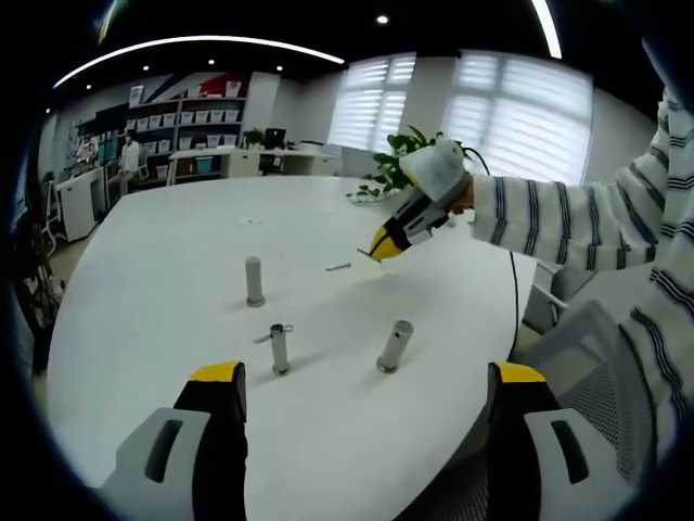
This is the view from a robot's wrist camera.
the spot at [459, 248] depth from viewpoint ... 66.5 centimetres
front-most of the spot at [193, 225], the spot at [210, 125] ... the spot at [193, 225]
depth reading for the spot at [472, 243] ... 74.1 centimetres
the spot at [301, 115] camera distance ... 441.7 centimetres
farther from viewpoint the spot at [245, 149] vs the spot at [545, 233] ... the spot at [245, 149]
